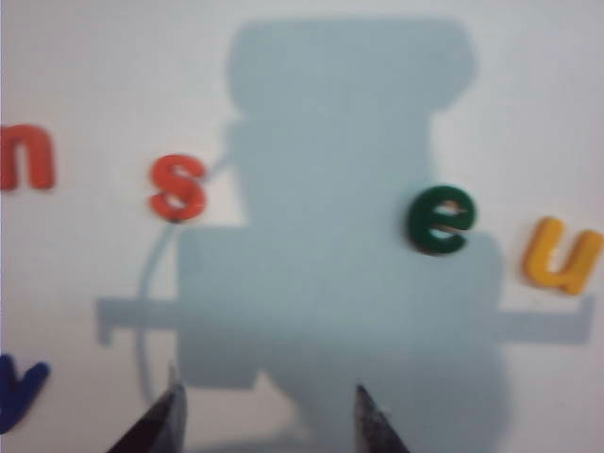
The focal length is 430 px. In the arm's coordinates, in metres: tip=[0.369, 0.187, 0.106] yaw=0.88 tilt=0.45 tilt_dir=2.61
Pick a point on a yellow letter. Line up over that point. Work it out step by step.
Yellow letter: at (571, 278)
Where the gripper would land: (300, 304)
Offset right in the image ~ 0.096 m
Offset up in the image ~ 0.014 m
Image right, in the arm's axes = (cos(yaw), sin(yaw)) = (cos(0.88), sin(0.88)) = (0.637, 0.771)
Image up, in the arm's axes = (-sin(yaw), cos(yaw)) = (-0.771, 0.637)
Move = offset right * image right + offset up * image up = 0.096 * (0.637, 0.771) + 0.014 * (-0.771, 0.637) = (0.050, 0.083) m
Goal = tip + move = (0.369, 0.187) + (0.050, 0.083) = (0.419, 0.270) m
Length of the move = sqrt(0.050**2 + 0.083**2) = 0.097 m
Lined up already (within 0.02 m)? 0.097 >= 0.02, so no
